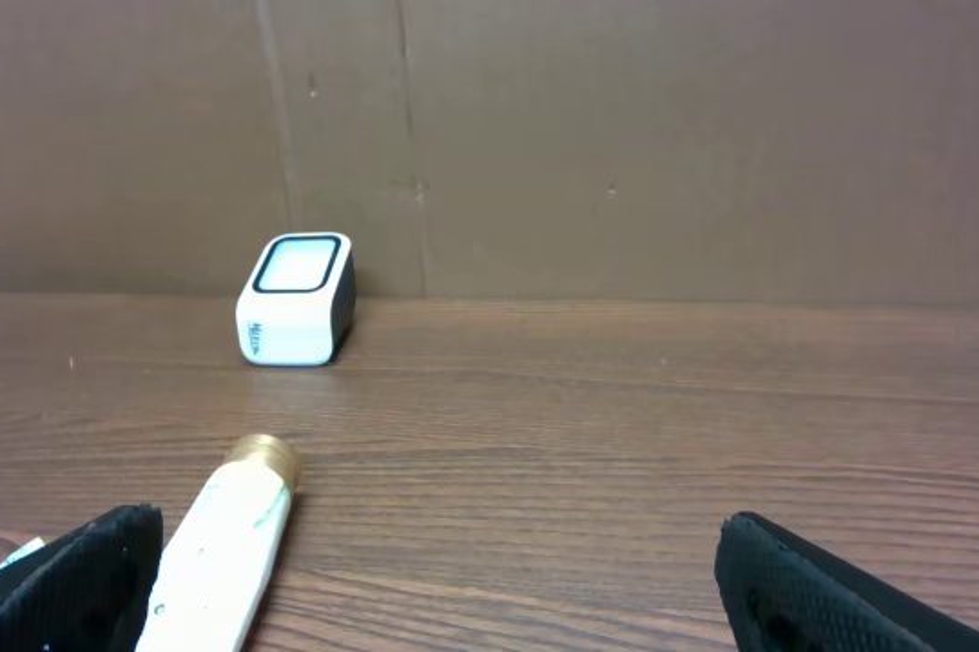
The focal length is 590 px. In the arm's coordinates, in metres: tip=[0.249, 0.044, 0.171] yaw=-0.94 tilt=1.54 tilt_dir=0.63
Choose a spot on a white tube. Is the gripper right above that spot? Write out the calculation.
White tube: pixel (223, 544)
Spot straight below the gripper: below the picture
Error right in the picture ~ -0.122 m
Error up in the picture ~ 0.148 m
Picture right, in the arm's axes = (cos(yaw), sin(yaw)) = (cos(-0.94), sin(-0.94)) = (0.590, -0.808)
Picture up, in the arm's axes = (-sin(yaw), cos(yaw)) = (0.808, 0.590)
Move = error right * picture right + error up * picture up = -0.122 * (0.590, -0.808) + 0.148 * (0.808, 0.590) = (0.048, 0.186) m
New position = tip + move = (0.249, 0.044) + (0.048, 0.186) = (0.297, 0.230) m
Distance to move = sqrt(0.048**2 + 0.186**2) = 0.192 m
Lined up (within 0.02 m)? 0.192 >= 0.02, so no
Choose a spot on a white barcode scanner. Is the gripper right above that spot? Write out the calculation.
White barcode scanner: pixel (296, 299)
Spot straight below the gripper: below the picture
Error right in the picture ~ -0.139 m
Error up in the picture ~ 0.408 m
Picture right, in the arm's axes = (cos(yaw), sin(yaw)) = (cos(-0.94), sin(-0.94)) = (0.590, -0.808)
Picture up, in the arm's axes = (-sin(yaw), cos(yaw)) = (0.808, 0.590)
Move = error right * picture right + error up * picture up = -0.139 * (0.590, -0.808) + 0.408 * (0.808, 0.590) = (0.248, 0.353) m
New position = tip + move = (0.249, 0.044) + (0.248, 0.353) = (0.497, 0.397) m
Distance to move = sqrt(0.248**2 + 0.353**2) = 0.431 m
Lined up (within 0.02 m)? 0.431 >= 0.02, so no
